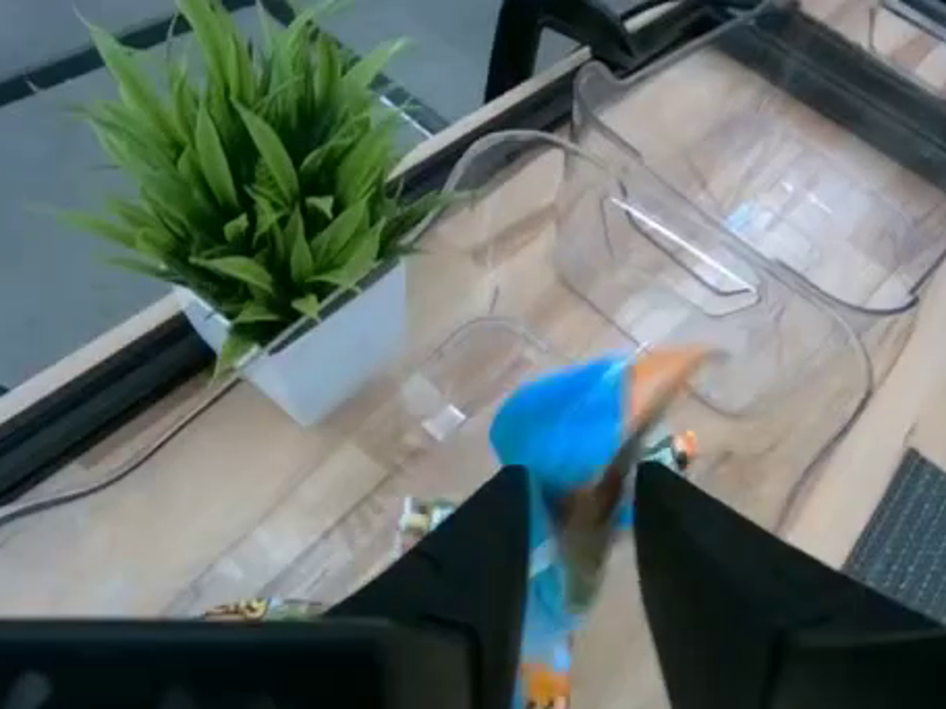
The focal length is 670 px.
Determine the displacement, expressed in the gripper frame, that brings the fingertips to the blue-and-orange granola bar at pixel (579, 432).
0.1 centimeters left, then 0.8 centimeters up, then 0.8 centimeters forward
